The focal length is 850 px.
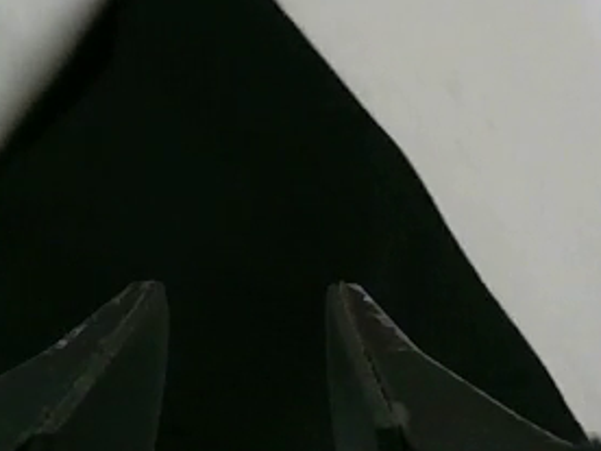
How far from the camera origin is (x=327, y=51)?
1.096 ft

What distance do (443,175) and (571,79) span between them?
0.173 metres

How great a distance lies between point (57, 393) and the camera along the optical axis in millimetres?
93

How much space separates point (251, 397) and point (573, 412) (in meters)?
0.295

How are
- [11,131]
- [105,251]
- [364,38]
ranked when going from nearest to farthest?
[11,131] < [105,251] < [364,38]

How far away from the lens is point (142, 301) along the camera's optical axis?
0.132 m

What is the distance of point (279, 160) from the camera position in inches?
12.16

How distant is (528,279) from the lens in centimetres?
47.0

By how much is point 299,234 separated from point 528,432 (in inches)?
9.16

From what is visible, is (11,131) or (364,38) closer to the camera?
(11,131)

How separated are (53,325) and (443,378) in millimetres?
161

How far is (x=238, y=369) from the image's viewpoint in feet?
0.937

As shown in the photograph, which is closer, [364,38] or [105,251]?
[105,251]

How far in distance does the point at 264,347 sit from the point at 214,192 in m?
0.057

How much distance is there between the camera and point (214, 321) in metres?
0.280

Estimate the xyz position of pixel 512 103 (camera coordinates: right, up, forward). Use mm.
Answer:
(114, 66, 460)

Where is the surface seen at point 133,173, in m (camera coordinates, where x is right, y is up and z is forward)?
(-0.051, 0.016, 0.257)

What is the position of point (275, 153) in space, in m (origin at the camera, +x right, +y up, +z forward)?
(-0.009, 0.026, 0.307)

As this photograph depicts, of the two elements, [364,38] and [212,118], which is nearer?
[212,118]

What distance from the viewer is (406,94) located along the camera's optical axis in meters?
0.378

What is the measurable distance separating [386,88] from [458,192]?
0.074 metres

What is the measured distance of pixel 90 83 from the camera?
0.806 feet

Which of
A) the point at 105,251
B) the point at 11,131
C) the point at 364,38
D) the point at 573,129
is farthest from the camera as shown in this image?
the point at 573,129
